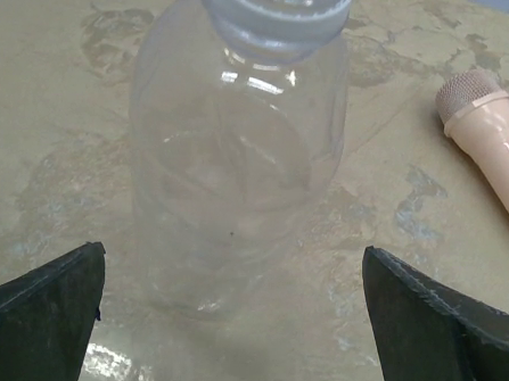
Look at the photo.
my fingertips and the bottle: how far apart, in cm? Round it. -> ~18 centimeters.
